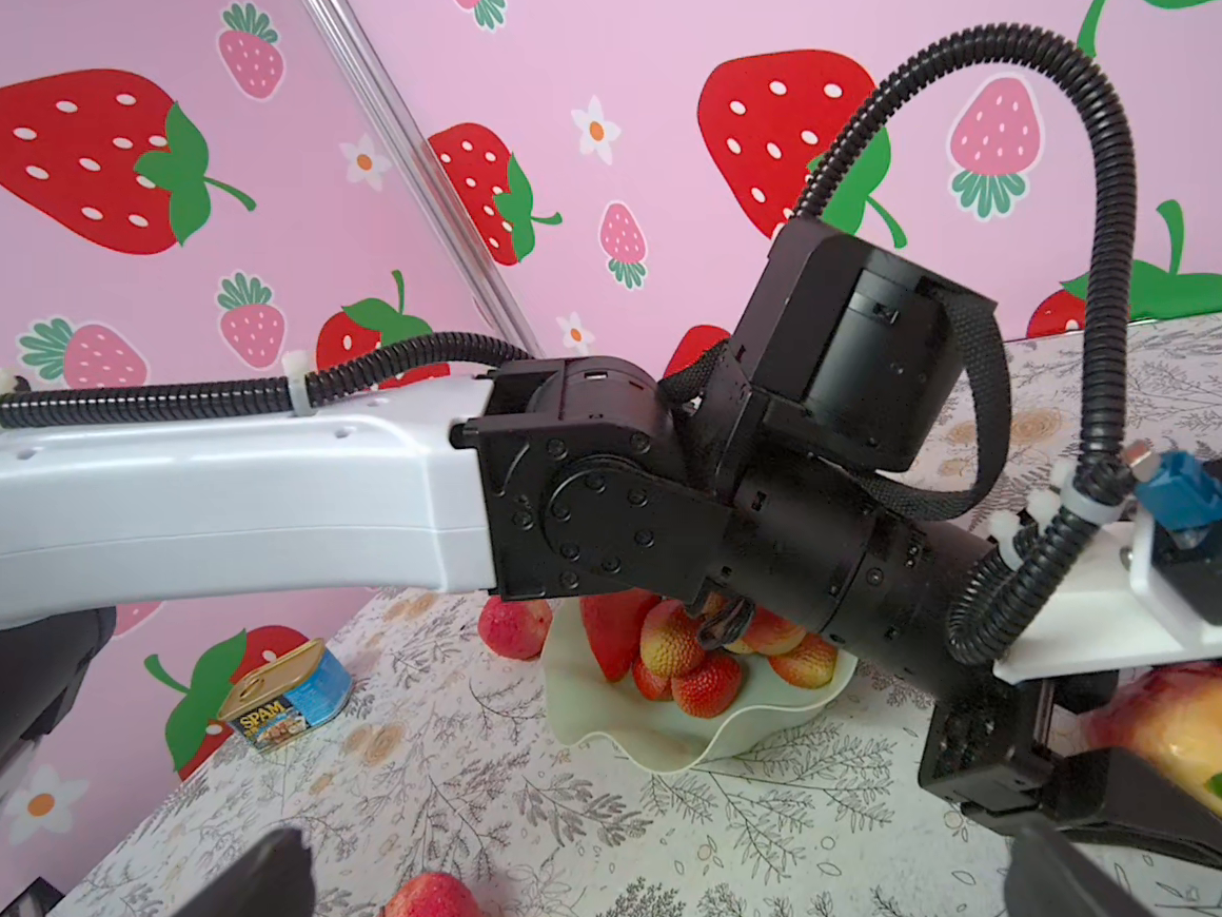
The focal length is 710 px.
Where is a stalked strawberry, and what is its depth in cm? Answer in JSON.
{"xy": [85, 141], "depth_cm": 69.2}
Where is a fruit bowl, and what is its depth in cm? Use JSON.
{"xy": [591, 707], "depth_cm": 39.8}
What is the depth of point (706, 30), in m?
0.626
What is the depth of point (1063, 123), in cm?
51.3
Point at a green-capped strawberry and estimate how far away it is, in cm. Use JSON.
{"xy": [486, 176], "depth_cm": 89.1}
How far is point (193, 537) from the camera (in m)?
0.214
